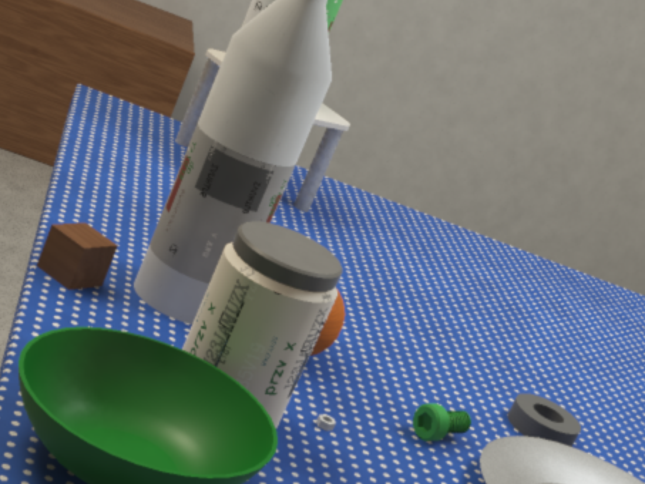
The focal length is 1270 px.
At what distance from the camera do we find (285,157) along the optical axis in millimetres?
1051

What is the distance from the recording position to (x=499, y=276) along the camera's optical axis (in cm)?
159.2

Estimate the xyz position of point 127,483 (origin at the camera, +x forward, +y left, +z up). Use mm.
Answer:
(757, 115, -143)

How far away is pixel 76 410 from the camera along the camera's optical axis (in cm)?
86.2

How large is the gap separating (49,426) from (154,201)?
590 mm

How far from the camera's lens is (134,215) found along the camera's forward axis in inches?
49.94

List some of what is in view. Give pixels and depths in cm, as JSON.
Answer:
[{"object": "block", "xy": [77, 255], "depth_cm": 104.4}, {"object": "jar", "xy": [265, 311], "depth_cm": 89.2}, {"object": "bowl", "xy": [143, 416], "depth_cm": 88.9}]

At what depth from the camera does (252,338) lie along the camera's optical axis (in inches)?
35.39

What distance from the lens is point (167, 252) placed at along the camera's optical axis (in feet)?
3.53

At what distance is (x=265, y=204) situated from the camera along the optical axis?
1.06 metres

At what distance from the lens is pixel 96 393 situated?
0.88m

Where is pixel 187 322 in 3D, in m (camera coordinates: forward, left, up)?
(1.085, 0.114, -0.068)

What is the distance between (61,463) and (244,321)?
174 mm
